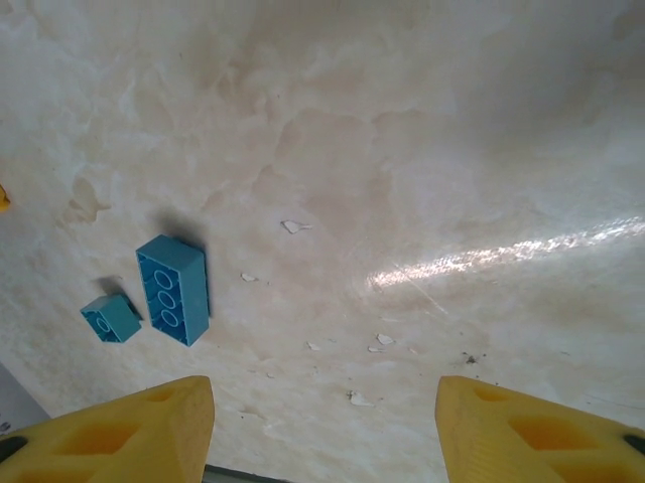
How far ahead of the fingertips, in the direction they point, is the smaller blue lego @ [111, 317]? Round it. Answer in a sentence.
Answer: Counting only the direction the gripper points, the smaller blue lego @ [111, 317] is ahead of the jaw tips by 0.17 meters.
How far is the smaller blue lego @ [111, 317] displaced sideways from the gripper fingers? Round it. Answer in a sentence.
Answer: The TCP must translate sideways to align with the smaller blue lego @ [111, 317], by 0.15 meters left.
